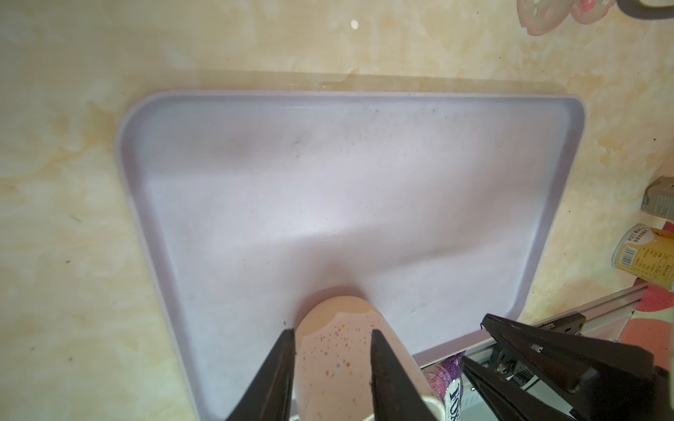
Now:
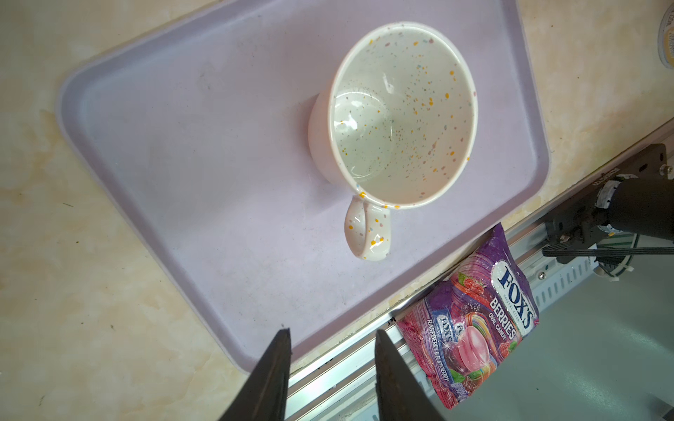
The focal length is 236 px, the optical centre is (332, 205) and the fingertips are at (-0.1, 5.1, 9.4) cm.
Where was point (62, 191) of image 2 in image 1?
[74, 200]
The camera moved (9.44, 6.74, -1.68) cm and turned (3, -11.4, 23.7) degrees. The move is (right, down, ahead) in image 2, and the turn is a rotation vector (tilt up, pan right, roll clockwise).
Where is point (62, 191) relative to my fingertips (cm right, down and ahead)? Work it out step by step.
Same point in image 1: (74, 200)
Lens distortion: small
Corrected for the turn = (74, 200) rotated by (-3, 11.4, -23.7) degrees = (175, 292)
Disparity in x = 175 - 62 = 113 px
Pixels from centre = 175 - 332 = -157 px
Depth = (focal length * move right - pixels from centre * move ahead) / disparity = (236 * 9.44 - (-157) * (-1.68)) / 113 = (2227.84 - 263.76) / 113 = 1964.08 / 113 = 17.4 cm
Right of the camera = (x - centre x) * depth / focal length = (62 - 332) * 17.4 / 236 = -19.9 cm
Down from the camera = (y - centre y) * depth / focal length = (191 - 205) * 17.4 / 236 = -1.0 cm
From the fingertips = (right, down, depth) - fingertips = (-19.9, -1.0, 17.4) - (-0.1, 5.1, 9.4) = (-19.8, -6.1, 8.0) cm
Between the fingers? no
